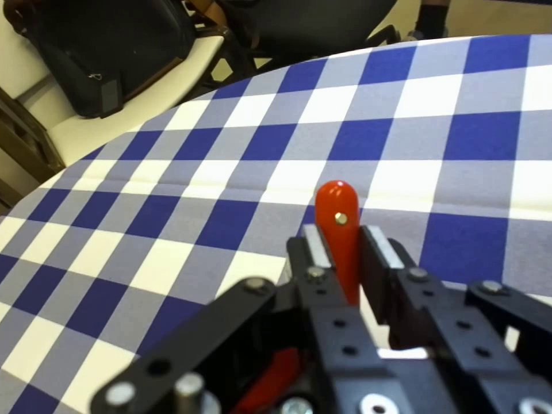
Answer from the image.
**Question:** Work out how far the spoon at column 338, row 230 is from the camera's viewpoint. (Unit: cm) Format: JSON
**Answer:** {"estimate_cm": 16.4}

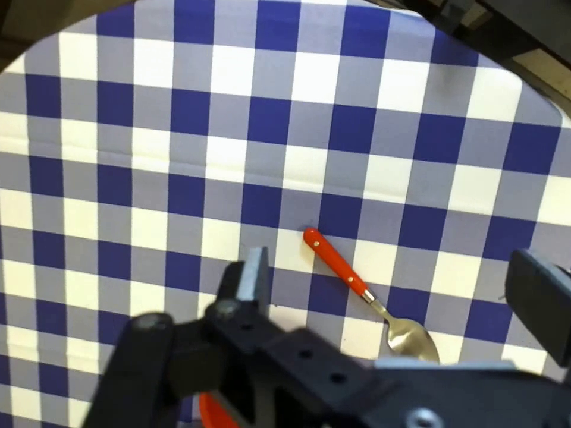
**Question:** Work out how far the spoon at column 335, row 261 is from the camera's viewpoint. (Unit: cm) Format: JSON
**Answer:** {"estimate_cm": 43.8}

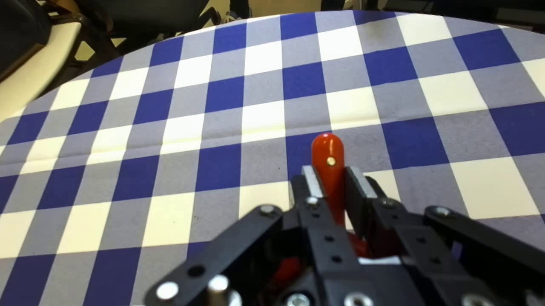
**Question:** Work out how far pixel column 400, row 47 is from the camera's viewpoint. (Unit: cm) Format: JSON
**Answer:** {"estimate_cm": 30.3}

